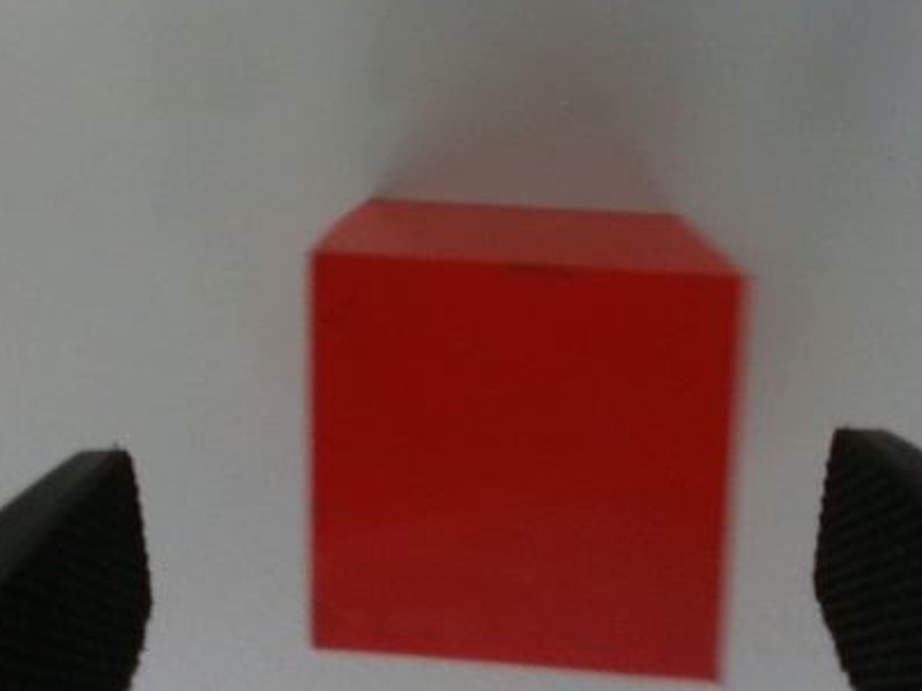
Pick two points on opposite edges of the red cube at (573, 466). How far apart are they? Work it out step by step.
Physical span ≈ 5.3 cm
Edge pixels: (314, 450), (730, 476)
Apparent span = √((730 − 314)² + (476 − 450)²) = 417 px
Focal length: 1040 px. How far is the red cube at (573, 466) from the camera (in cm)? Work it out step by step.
Distance from the camera = focal length × physical span / apparent span = 1040 × 5.3 / 417 = 13.2 cm
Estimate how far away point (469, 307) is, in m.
0.12
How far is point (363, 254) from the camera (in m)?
0.12
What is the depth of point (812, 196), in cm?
15.6
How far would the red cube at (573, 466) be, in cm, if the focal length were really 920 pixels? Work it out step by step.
Distance from the camera = focal length × physical span / apparent span = 920 × 5.3 / 417 = 11.7 cm
